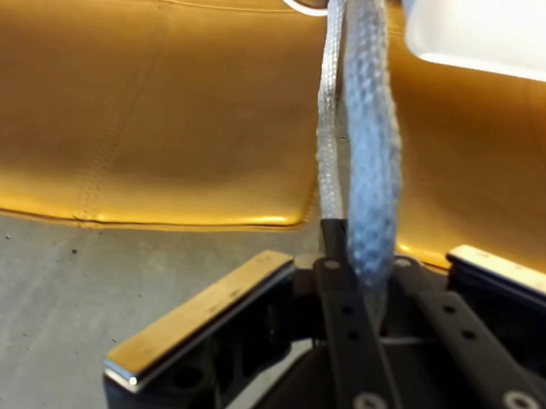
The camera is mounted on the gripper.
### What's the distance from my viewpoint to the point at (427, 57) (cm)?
Around 31.6 centimeters

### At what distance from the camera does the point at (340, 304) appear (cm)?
Around 10.1 centimeters

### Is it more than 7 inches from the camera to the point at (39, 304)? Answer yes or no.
Yes

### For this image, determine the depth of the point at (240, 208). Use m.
Around 0.316 meters

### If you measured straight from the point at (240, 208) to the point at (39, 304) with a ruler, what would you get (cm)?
Around 23.2 centimeters

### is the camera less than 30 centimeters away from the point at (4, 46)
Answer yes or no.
No

